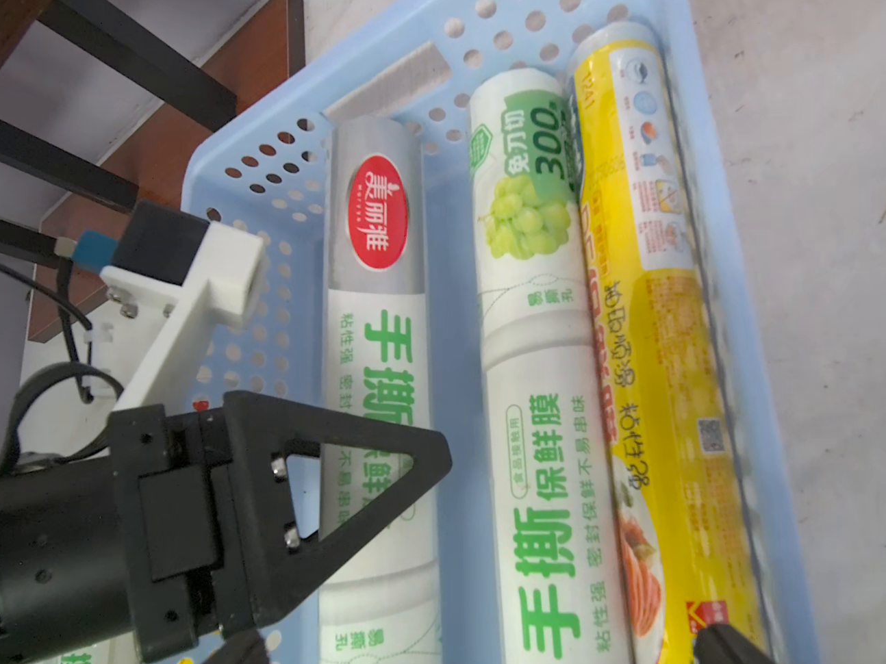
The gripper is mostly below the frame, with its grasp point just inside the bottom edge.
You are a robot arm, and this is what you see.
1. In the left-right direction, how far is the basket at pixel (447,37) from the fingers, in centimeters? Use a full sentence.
Relative to the jaws, the side-to-side position of the basket is 1.5cm left.
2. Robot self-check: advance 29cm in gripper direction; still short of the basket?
No.
